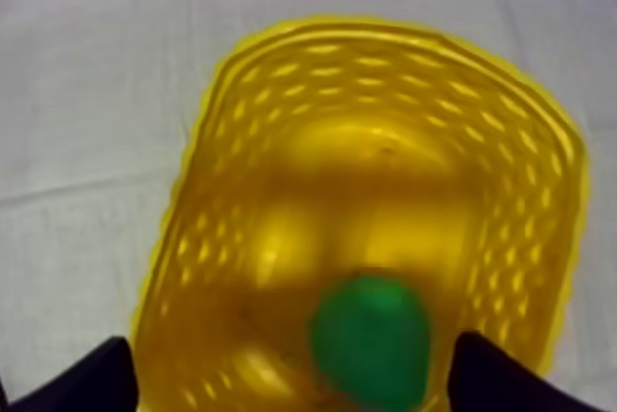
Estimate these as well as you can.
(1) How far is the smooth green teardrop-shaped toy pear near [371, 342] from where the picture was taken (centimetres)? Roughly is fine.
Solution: About 25 centimetres
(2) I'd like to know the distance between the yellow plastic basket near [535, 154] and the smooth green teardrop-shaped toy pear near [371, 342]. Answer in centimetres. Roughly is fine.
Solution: About 13 centimetres
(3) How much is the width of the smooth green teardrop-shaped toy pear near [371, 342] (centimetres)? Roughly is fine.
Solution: About 7 centimetres
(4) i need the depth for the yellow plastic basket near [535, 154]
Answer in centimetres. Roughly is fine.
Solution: About 24 centimetres
